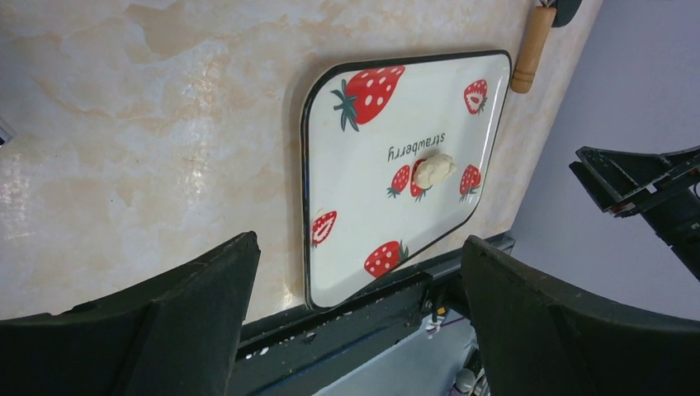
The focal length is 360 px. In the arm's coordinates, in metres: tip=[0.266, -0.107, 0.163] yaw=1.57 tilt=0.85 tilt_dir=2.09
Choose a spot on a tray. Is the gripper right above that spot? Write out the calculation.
Tray: at (394, 110)
Spot straight below the gripper: (202, 153)
Error right in the image ≈ 0.200 m
Error up in the image ≈ -0.006 m, ignoring height (the point only appears above the landing spot because of the viewpoint)
Image right, in the arm's axes = (cos(yaw), sin(yaw)) = (cos(1.57), sin(1.57)) = (0.001, 1.000)
Image up, in the arm's axes = (-sin(yaw), cos(yaw)) = (-1.000, 0.001)
Move = error right × image right + error up × image up = 0.200 × (0.001, 1.000) + (-0.006) × (-1.000, 0.001) = (0.006, 0.200) m
Goal = tip + move = (0.266, -0.107) + (0.006, 0.200) = (0.272, 0.093) m
Length of the move = √(0.006² + 0.200²) = 0.200 m
Lined up (within 0.02 m)? 0.200 ≥ 0.02, so no
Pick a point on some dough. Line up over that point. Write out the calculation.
Dough: at (436, 168)
Spot straight below the gripper: (202, 153)
Error right in the image ≈ 0.259 m
Error up in the image ≈ -0.082 m
Image right, in the arm's axes = (cos(yaw), sin(yaw)) = (cos(1.57), sin(1.57)) = (0.001, 1.000)
Image up, in the arm's axes = (-sin(yaw), cos(yaw)) = (-1.000, 0.001)
Move = error right × image right + error up × image up = 0.259 × (0.001, 1.000) + (-0.082) × (-1.000, 0.001) = (0.082, 0.259) m
Goal = tip + move = (0.266, -0.107) + (0.082, 0.259) = (0.348, 0.152) m
Length of the move = √(0.082² + 0.259²) = 0.272 m
Already lined up (within 0.02 m)? 0.272 ≥ 0.02, so no
